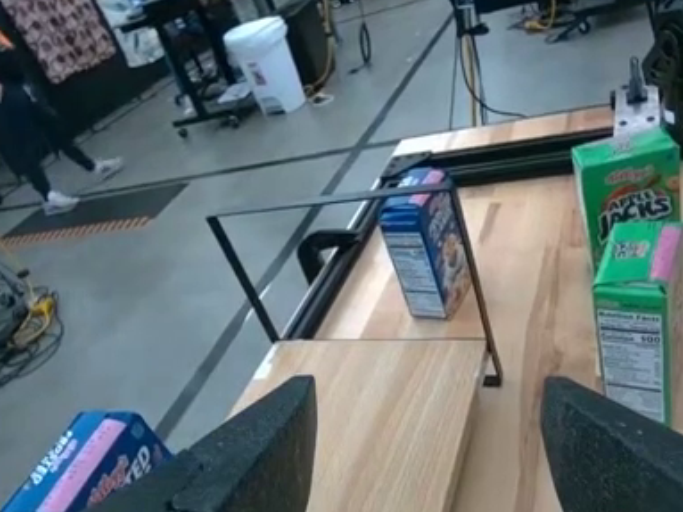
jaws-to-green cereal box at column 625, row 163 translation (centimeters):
right 18; up 0; forward 35
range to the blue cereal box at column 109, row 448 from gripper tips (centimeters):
23
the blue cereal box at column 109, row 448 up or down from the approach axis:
down
